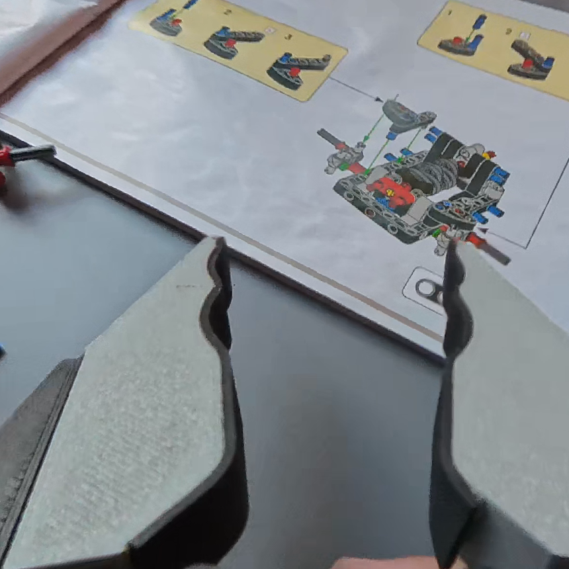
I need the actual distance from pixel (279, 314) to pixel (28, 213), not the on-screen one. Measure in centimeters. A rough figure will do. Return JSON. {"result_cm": 11}
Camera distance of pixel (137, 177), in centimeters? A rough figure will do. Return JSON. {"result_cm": 22}
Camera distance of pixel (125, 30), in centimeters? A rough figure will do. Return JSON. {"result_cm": 26}
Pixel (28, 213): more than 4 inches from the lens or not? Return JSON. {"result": true}
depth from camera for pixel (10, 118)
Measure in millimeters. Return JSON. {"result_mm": 238}
